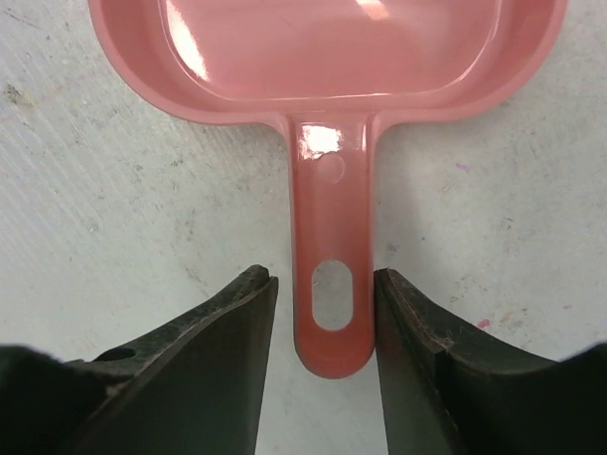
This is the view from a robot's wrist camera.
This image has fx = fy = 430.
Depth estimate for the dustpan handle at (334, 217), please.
12.9 cm
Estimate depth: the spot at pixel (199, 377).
7.0 cm
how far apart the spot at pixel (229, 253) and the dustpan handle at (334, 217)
6.4 cm
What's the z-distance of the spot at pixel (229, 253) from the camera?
17.8 cm
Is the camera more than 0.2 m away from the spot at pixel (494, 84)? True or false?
False
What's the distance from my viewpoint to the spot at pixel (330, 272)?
17.6 cm
